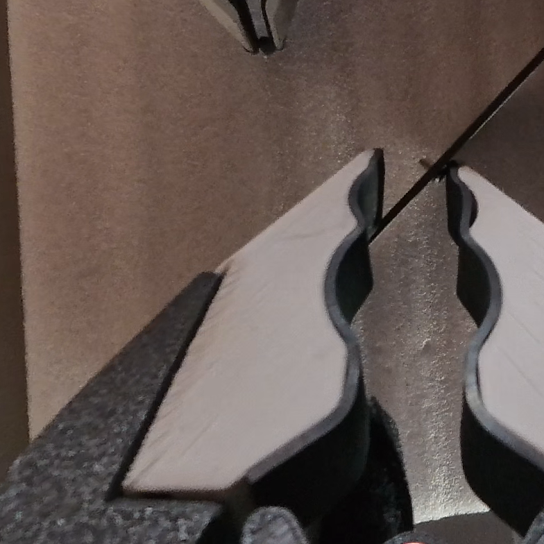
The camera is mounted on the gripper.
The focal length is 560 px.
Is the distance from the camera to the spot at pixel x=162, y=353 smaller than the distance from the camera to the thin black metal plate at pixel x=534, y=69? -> Yes.
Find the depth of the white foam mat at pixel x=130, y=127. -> Roughly 27.4 cm.
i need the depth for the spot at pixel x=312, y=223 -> Roughly 10.9 cm.
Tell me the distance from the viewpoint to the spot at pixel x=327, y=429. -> Roughly 7.2 cm.
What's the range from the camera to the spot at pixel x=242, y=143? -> Roughly 26.8 cm.
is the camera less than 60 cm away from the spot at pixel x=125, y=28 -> Yes.
